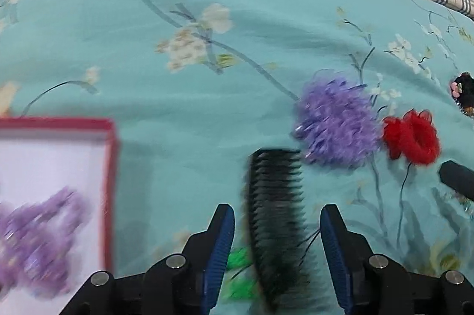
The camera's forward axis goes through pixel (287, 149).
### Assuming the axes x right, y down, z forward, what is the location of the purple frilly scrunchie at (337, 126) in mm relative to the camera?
(48, -14, 205)

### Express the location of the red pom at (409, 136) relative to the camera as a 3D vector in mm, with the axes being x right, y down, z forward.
(118, -8, 216)

